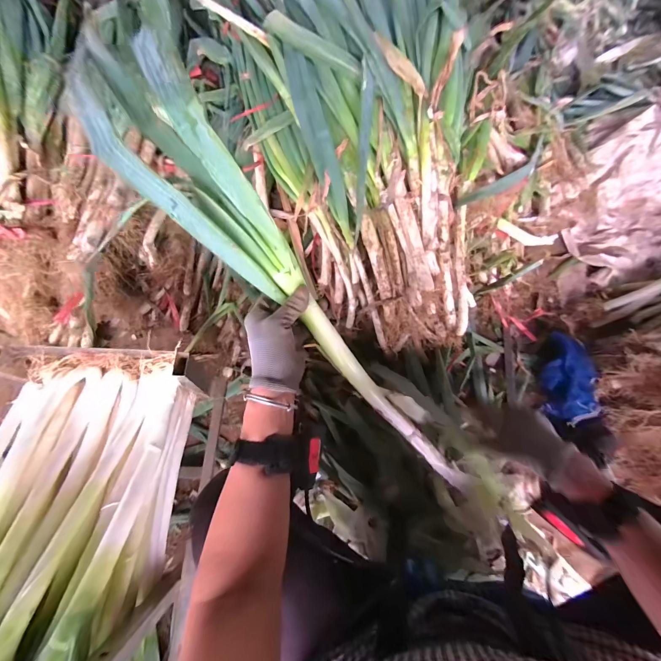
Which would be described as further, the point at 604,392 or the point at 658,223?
the point at 658,223

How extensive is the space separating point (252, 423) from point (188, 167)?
27.9 centimetres

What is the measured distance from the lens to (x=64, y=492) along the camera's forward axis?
1.362ft

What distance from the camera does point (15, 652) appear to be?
0.31m

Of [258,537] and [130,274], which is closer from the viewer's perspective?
[258,537]

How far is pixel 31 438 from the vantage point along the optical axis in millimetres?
438

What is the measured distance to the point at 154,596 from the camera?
1.467 feet

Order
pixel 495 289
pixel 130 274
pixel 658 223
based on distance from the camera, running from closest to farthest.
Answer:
pixel 130 274, pixel 495 289, pixel 658 223

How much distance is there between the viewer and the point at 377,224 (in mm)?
620

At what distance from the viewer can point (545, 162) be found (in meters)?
0.74

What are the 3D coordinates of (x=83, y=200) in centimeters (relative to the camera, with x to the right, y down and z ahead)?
(-53.1, -28.0, 62.7)

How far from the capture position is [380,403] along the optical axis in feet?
1.37

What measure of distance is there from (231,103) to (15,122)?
49.5cm

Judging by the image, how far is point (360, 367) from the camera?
402 mm

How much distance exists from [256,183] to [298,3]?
327 millimetres

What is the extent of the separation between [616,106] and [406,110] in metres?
0.98

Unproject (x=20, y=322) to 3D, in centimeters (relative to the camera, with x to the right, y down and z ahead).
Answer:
(-72.1, -1.8, 67.8)

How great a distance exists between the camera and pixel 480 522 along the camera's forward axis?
49.3cm

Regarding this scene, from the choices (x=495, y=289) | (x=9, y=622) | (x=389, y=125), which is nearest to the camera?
(x=9, y=622)

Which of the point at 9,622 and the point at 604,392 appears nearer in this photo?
the point at 9,622

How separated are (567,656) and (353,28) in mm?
980

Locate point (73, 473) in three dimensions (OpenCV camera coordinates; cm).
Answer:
(-37.8, 21.0, 43.0)

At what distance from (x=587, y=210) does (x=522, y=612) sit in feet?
3.79
